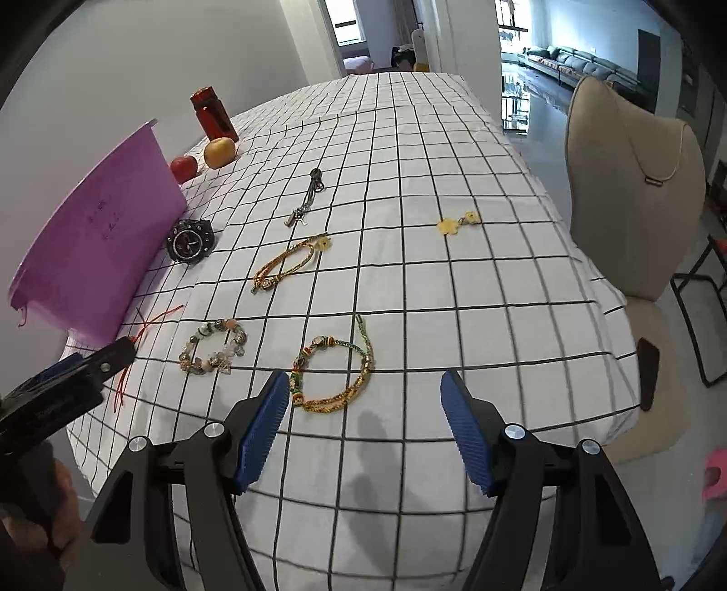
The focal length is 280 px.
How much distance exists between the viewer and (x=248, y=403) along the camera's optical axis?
8.6 cm

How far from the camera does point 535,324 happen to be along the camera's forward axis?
0.178 m

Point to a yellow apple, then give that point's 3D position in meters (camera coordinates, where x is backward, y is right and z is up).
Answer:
(219, 152), at (-0.442, -0.292, 0.318)

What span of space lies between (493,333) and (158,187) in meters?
0.496

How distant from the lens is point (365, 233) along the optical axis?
26.2 cm

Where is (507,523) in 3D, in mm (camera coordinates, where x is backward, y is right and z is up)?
(-41, 31, -46)

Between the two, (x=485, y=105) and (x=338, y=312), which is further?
(x=485, y=105)

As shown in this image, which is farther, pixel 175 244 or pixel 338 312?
pixel 175 244

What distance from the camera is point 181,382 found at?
0.212m

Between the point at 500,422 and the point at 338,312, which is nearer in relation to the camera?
the point at 500,422

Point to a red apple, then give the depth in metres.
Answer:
[183, 167], 0.464 metres

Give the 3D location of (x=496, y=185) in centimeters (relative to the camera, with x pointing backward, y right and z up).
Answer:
(-26.9, 15.0, 14.1)

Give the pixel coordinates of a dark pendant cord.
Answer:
[309, 195]

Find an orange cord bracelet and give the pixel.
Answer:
(291, 263)

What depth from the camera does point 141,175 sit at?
0.933 feet

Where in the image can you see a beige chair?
(636, 191)

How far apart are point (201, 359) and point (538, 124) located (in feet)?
11.414

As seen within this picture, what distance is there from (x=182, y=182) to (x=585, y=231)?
83.7 centimetres

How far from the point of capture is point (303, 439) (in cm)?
16.9

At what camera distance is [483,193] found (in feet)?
0.870

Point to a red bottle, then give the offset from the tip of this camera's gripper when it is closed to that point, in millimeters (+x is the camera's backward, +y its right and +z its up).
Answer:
(213, 113), offset (-355, -373, 518)

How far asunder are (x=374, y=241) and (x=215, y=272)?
0.181 meters

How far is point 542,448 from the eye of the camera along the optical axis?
0.062 metres
